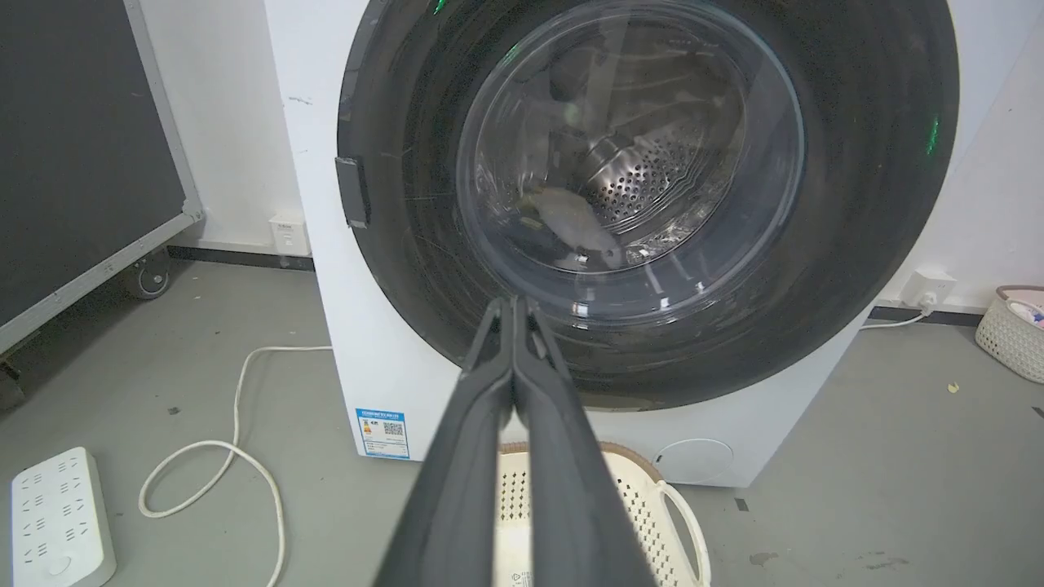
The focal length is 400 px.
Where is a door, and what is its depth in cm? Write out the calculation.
Position in the image: (857, 203)
Edge pixels: (344, 205), (933, 205)
Apparent size = 933 - 344 = 589 px
Actual size ≈ 48.9 cm
Distance from the camera = focal length × actual size / apparent size = 400 × 48.9 / 589 = 33.2 cm
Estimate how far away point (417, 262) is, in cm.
39.1
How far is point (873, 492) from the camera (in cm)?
64.1
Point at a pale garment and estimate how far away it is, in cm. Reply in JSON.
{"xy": [570, 224], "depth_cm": 42.7}
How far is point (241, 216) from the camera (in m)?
1.046
